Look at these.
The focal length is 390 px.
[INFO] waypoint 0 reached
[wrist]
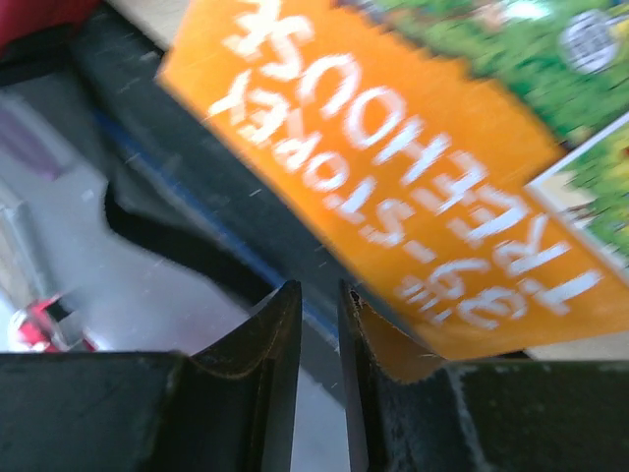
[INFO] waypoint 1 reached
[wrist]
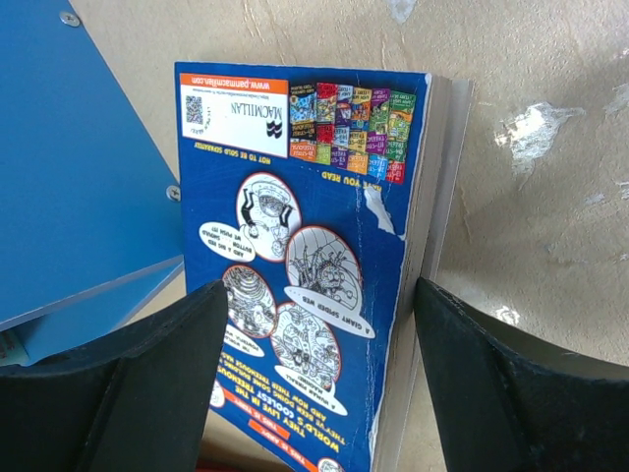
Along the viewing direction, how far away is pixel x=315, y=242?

14.9 centimetres

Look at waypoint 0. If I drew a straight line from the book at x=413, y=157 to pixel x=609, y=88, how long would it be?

3.9 centimetres

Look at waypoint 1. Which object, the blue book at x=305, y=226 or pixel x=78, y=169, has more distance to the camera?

Pixel x=78, y=169

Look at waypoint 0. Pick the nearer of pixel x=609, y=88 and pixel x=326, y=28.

Pixel x=609, y=88

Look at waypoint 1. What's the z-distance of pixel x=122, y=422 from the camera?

7.2 centimetres

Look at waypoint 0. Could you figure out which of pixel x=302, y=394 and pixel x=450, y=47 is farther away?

Pixel x=302, y=394

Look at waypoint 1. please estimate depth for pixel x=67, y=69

21.3 centimetres

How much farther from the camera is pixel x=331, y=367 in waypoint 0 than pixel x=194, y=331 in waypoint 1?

9.6 centimetres

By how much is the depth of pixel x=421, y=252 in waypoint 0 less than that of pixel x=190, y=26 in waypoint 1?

8.6 centimetres

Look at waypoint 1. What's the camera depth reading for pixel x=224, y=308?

14.4 centimetres

